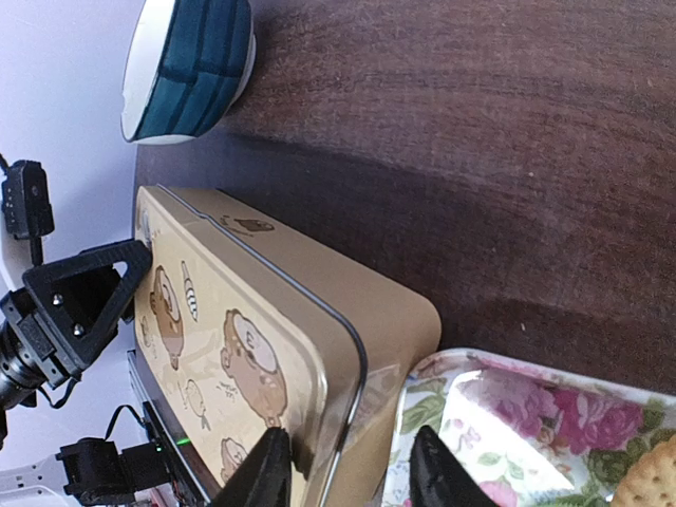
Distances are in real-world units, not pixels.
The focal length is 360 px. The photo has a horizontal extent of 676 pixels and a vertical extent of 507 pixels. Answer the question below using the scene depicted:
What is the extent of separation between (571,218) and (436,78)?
0.06m

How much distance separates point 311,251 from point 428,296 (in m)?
0.05

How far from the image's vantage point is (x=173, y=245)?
0.15 m

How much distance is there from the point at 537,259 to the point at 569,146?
0.03 m

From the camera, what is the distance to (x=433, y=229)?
115 mm

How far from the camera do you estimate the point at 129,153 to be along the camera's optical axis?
1.452ft

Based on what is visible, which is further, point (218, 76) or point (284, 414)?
point (218, 76)

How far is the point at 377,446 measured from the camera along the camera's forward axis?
0.10 metres

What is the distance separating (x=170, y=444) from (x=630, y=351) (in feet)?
1.62

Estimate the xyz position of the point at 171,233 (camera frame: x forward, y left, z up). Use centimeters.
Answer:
(14.7, 7.6, 0.8)

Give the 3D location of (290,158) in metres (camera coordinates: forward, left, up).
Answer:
(0.167, 0.025, 0.044)

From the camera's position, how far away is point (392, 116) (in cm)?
12.4

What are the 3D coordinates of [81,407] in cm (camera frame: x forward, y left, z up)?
(50.1, 48.8, -29.1)

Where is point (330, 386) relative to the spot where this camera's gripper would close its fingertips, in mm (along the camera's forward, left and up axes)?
(-14, 5, 24)

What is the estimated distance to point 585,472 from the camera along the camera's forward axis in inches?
2.93

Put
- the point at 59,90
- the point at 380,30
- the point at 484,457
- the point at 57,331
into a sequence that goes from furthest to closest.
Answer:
the point at 59,90, the point at 57,331, the point at 380,30, the point at 484,457

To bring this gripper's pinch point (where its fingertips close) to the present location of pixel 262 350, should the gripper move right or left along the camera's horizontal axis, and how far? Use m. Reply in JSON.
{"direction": "left", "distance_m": 0.024}

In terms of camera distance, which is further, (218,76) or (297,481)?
(218,76)

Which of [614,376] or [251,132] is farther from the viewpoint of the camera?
[251,132]

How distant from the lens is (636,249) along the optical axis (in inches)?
2.78

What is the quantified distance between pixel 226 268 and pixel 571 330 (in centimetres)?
10.4

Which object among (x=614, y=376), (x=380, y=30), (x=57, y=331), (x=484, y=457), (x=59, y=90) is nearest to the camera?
(x=614, y=376)

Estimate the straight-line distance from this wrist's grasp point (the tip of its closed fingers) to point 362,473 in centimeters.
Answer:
2.3

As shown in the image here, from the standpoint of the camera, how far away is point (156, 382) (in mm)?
404

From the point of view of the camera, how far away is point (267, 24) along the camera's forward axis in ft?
0.59

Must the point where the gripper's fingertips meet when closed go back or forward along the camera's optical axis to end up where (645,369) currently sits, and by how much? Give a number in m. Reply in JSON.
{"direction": "back", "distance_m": 0.024}
